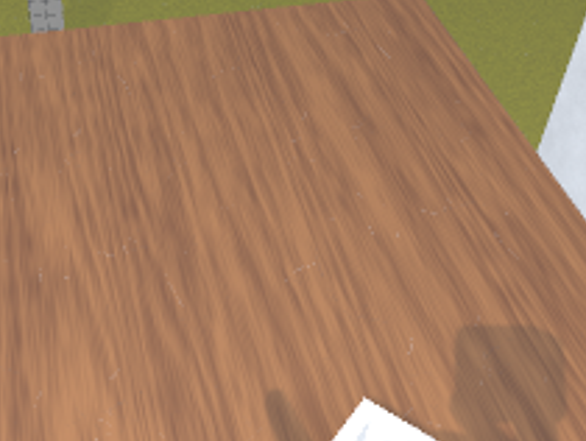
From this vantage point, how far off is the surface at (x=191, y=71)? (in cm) 69.0
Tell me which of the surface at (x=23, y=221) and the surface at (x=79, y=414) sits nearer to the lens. surface at (x=79, y=414)
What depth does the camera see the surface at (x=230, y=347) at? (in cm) 51.0
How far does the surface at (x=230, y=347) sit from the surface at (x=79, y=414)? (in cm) 9.2
